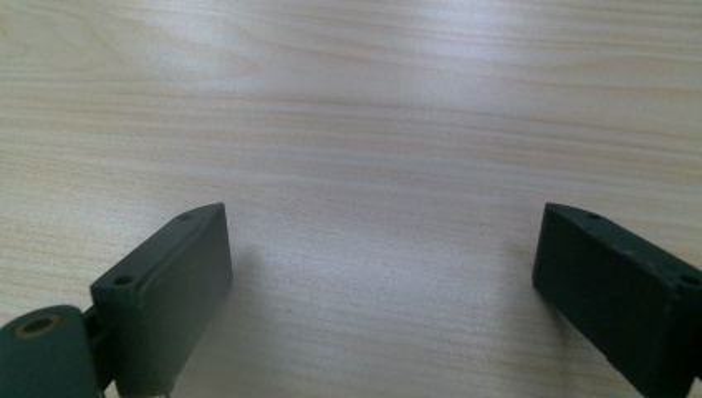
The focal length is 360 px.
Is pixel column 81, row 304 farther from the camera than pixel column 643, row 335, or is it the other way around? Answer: Pixel column 81, row 304
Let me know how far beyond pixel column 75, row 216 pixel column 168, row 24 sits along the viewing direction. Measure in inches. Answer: ~1.7 in
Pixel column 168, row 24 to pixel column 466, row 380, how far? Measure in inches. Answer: ~6.7 in
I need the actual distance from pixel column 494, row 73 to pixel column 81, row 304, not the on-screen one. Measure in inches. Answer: ~6.0 in
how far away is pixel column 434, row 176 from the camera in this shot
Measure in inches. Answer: ~4.5 in
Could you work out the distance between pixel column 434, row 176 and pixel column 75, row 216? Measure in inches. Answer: ~4.3 in
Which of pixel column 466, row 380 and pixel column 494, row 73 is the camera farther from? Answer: Pixel column 494, row 73
